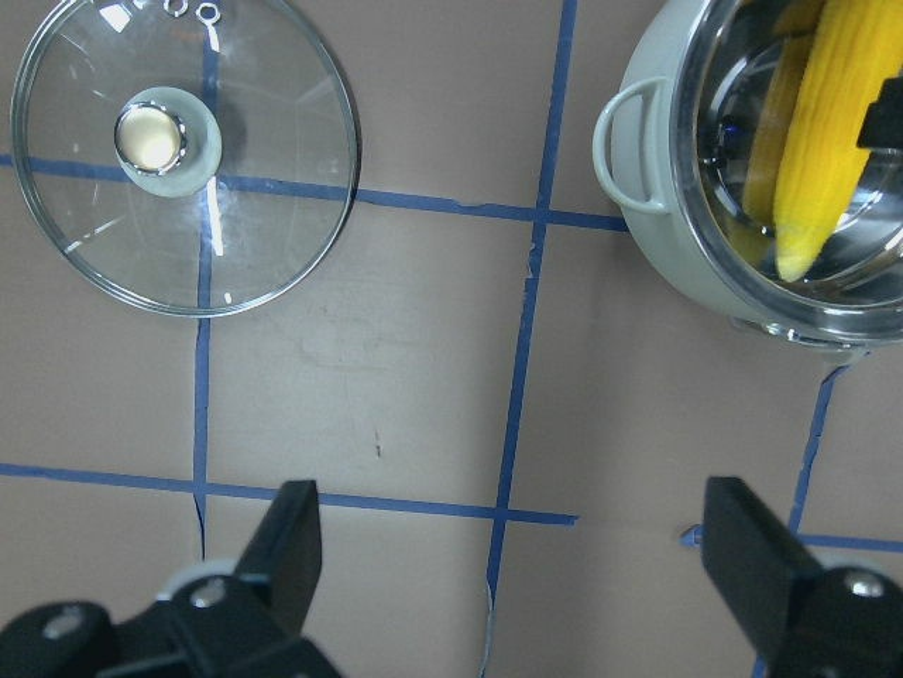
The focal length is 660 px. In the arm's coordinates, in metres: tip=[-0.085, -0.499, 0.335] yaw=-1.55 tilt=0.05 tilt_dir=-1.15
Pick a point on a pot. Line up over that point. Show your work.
Pot: at (679, 123)
Going straight down, the gripper lands at: (469, 304)
Offset right in the picture ≈ 0.107 m
Offset up in the picture ≈ 0.111 m
Picture right, in the arm's axes = (cos(yaw), sin(yaw)) = (cos(-1.55), sin(-1.55)) = (0.021, -1.000)
Picture up, in the arm's axes = (-sin(yaw), cos(yaw)) = (1.000, 0.021)
Move = offset right · picture right + offset up · picture up = 0.107 · (0.021, -1.000) + 0.111 · (1.000, 0.021) = (0.113, -0.105) m
Target = tip + move = (-0.085, -0.499) + (0.113, -0.105) = (0.028, -0.604) m
Distance to move = √(0.113² + (-0.105)²) = 0.154 m
Already lined up (within 0.02 m)? 0.154 ≥ 0.02, so no
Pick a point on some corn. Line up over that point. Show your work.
Corn: at (857, 48)
Going straight down, the gripper lands at: (469, 304)
Offset right in the picture ≈ 0.226 m
Offset up in the picture ≈ 0.156 m
Picture right, in the arm's axes = (cos(yaw), sin(yaw)) = (cos(-1.55), sin(-1.55)) = (0.021, -1.000)
Picture up, in the arm's axes = (-sin(yaw), cos(yaw)) = (1.000, 0.021)
Move = offset right · picture right + offset up · picture up = 0.226 · (0.021, -1.000) + 0.156 · (1.000, 0.021) = (0.161, -0.223) m
Target = tip + move = (-0.085, -0.499) + (0.161, -0.223) = (0.076, -0.722) m
Distance to move = √(0.161² + (-0.223)²) = 0.275 m
Already lined up (within 0.02 m)? 0.275 ≥ 0.02, so no
